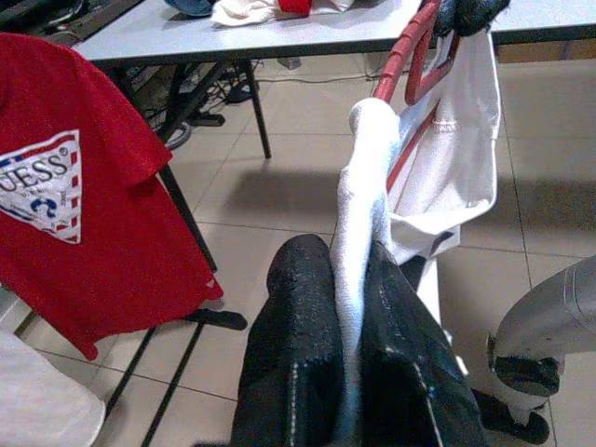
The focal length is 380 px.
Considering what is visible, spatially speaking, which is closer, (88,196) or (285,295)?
(285,295)

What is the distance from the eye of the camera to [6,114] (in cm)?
59.7

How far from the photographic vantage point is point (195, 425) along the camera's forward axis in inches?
37.16

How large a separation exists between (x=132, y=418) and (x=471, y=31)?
3.727 feet

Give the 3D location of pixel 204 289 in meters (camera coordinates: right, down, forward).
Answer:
(-0.266, 0.173, 1.004)

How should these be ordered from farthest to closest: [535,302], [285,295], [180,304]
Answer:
1. [180,304]
2. [535,302]
3. [285,295]

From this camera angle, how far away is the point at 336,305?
6.9cm

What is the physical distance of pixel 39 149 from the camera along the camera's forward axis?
2.110 ft

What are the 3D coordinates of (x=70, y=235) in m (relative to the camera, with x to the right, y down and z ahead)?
(-0.471, 0.023, 0.755)

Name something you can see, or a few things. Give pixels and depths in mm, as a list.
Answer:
- white cloth [359, 278]: 71 mm

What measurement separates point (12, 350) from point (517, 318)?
0.74 meters

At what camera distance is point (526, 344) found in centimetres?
54.4

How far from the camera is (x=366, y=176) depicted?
0.08 meters

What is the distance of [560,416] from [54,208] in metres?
1.12

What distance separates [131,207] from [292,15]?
49.0 centimetres

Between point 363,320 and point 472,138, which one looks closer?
point 363,320

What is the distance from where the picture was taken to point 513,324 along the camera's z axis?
1.837 feet

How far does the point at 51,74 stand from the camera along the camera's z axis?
593 millimetres
